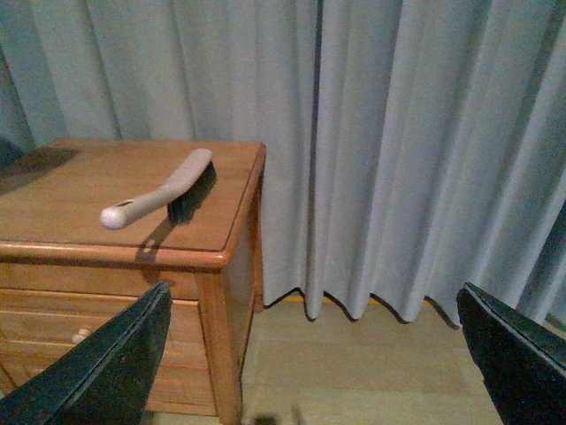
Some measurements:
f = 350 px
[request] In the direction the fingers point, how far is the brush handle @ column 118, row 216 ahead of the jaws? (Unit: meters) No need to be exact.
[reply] Something like 0.21 meters.
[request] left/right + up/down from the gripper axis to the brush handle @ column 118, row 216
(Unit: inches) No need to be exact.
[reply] Move the gripper 6 inches to the left and 4 inches down.
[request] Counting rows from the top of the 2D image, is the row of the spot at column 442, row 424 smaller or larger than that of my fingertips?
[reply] The row number is larger for the spot at column 442, row 424.
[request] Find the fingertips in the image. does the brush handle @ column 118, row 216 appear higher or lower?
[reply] In the image, the brush handle @ column 118, row 216 appears higher than the fingertips.
